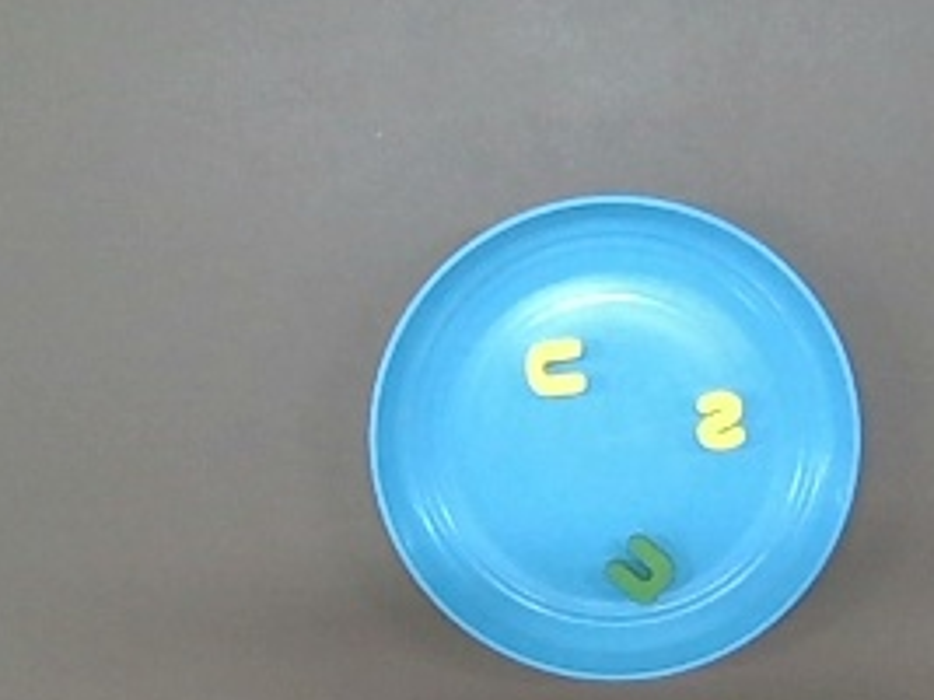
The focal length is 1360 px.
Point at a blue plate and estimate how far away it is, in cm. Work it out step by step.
Position in the image: (613, 407)
Edge pixels: (372, 437), (858, 437)
Span in pixels = 858 - 372 = 486 px
Real span ≈ 19.6 cm
Depth = focal length × real span / span in pixels = 1360 × 19.6 / 486 = 54.8 cm
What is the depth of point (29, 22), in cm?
55.9
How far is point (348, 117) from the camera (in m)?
0.559
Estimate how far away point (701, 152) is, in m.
0.555
